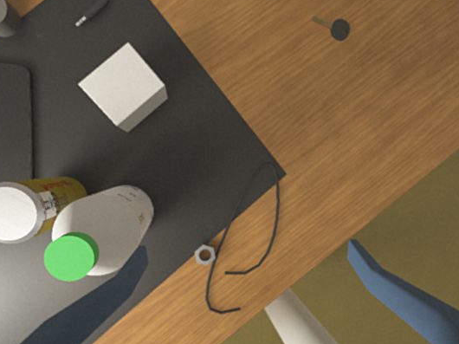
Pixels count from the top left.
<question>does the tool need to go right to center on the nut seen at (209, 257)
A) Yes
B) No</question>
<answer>B)</answer>
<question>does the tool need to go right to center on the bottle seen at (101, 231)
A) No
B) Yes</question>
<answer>A)</answer>
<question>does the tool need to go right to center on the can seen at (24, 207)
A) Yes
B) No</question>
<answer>B)</answer>
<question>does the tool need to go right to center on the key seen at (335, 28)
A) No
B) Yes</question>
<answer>B)</answer>
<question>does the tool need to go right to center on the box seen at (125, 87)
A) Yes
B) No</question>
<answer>B)</answer>
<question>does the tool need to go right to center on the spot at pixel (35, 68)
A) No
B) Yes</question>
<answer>A)</answer>
